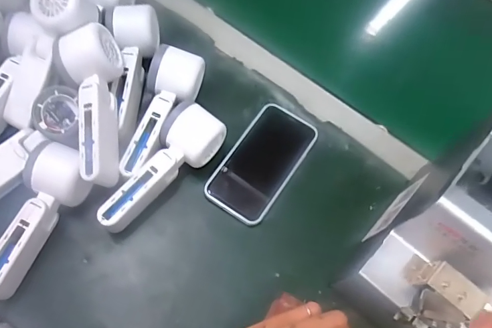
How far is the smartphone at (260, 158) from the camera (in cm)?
44.9
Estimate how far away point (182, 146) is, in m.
0.396
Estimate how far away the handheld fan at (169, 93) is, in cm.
42.8
